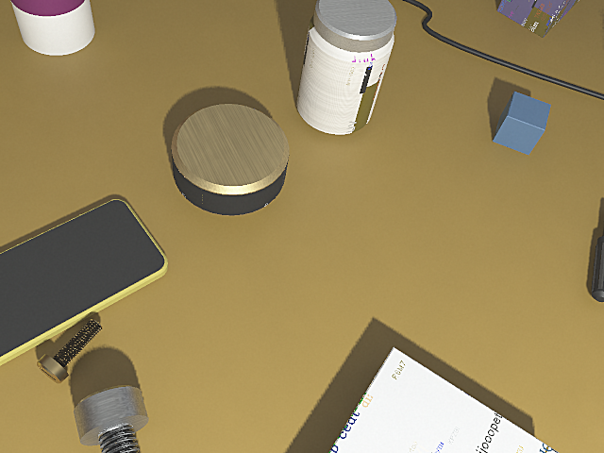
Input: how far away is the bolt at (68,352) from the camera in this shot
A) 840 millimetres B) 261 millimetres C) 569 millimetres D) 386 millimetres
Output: D)
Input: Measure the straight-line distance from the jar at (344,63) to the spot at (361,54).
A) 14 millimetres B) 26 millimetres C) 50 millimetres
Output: A)
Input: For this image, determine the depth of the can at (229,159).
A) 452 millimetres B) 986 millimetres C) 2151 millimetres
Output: A)
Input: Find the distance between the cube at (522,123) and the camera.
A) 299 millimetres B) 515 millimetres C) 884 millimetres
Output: B)
